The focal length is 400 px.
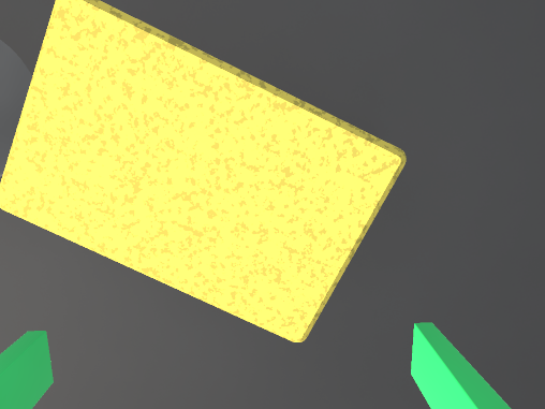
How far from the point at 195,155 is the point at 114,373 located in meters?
0.12

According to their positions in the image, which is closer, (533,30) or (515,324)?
(533,30)

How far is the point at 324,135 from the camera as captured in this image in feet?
0.37

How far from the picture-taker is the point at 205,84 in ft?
0.36

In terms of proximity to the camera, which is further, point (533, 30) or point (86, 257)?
point (86, 257)

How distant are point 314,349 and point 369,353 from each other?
2.3 cm

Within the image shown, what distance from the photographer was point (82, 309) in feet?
0.57

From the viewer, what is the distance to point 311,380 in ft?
0.58

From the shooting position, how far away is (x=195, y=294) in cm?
12.6

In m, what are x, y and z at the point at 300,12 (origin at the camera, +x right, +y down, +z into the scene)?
(0.010, -0.067, 0.141)

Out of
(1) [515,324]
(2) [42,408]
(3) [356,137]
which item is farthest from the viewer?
(2) [42,408]

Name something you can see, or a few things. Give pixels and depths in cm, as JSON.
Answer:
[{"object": "sponge", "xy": [192, 169], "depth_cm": 11.7}]

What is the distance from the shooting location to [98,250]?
0.12 metres

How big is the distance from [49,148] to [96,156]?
14 mm

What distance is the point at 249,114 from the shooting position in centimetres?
11.2

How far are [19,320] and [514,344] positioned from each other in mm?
212

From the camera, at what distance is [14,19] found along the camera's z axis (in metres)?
0.15

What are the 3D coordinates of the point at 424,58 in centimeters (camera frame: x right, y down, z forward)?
(5.4, -5.2, 14.2)
